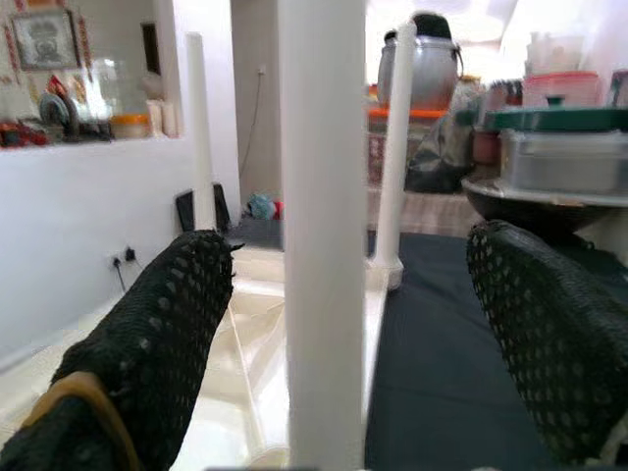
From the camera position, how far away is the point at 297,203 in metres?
0.126

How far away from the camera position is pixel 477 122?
126.5cm

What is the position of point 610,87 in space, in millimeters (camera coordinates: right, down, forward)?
(738, -356, 1009)

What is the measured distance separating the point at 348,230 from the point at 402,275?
0.580 meters

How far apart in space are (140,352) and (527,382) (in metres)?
0.068

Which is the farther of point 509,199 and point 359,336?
point 509,199

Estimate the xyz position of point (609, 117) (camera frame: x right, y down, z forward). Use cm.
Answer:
(61.2, -23.5, 83.9)

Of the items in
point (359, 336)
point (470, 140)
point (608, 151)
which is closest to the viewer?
point (359, 336)

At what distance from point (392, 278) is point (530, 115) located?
0.563m

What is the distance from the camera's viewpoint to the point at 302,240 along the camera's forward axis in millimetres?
129

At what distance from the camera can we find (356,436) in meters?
0.152

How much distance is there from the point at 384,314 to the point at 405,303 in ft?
0.166

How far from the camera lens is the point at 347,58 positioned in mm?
112

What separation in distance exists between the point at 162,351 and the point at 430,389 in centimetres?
41.2

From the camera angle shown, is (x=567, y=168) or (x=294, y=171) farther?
(x=567, y=168)

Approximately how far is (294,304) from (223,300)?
4.7 cm

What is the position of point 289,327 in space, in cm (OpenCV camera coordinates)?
(-0.9, 3.4, 14.2)

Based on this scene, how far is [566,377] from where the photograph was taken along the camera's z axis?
0.209ft

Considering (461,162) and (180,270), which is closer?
(180,270)

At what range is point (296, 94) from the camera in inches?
4.57

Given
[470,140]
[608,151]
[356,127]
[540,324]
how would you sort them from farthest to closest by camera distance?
[470,140]
[608,151]
[356,127]
[540,324]

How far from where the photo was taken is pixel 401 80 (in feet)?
1.755

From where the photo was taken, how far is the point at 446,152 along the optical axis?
128.3 cm
